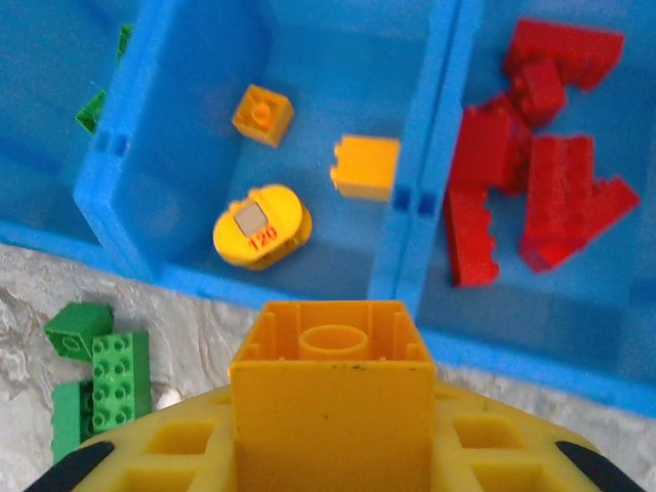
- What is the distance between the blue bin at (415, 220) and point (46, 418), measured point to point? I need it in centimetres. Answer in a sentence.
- The 3D distance between the blue bin at (415, 220) and point (46, 418) comes to 31.6 cm.
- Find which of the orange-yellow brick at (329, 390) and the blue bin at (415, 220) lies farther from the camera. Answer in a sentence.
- Out of the orange-yellow brick at (329, 390) and the blue bin at (415, 220), the one further from the camera is the blue bin.
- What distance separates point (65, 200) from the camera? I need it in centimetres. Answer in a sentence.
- Point (65, 200) sits 32.8 cm from the camera.
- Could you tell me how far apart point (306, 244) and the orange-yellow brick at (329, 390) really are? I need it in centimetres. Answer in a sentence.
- The distance from point (306, 244) to the orange-yellow brick at (329, 390) is 23.0 cm.
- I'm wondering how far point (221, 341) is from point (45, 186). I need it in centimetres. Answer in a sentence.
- Point (45, 186) and point (221, 341) sit about 19.7 cm from each other.
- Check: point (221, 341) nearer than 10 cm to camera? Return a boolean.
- False
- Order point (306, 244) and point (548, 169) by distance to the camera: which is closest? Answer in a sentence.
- Weighing point (306, 244) against point (548, 169) for camera distance, the nearer is point (548, 169).
